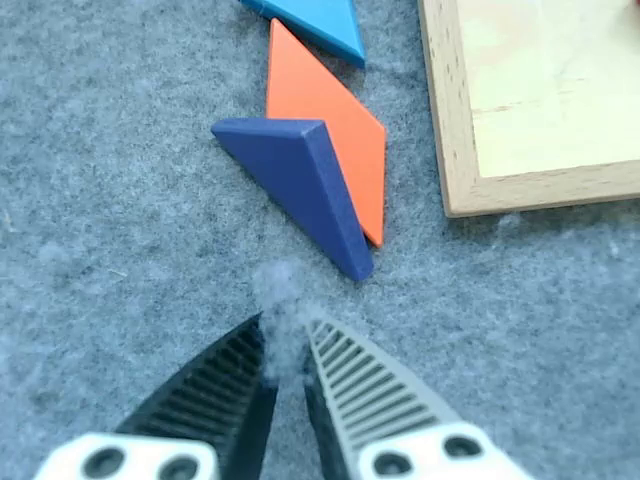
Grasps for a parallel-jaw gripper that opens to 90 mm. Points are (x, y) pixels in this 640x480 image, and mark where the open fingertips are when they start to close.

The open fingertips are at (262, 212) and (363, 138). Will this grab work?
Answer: Yes

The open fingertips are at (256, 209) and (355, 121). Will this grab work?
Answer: Yes

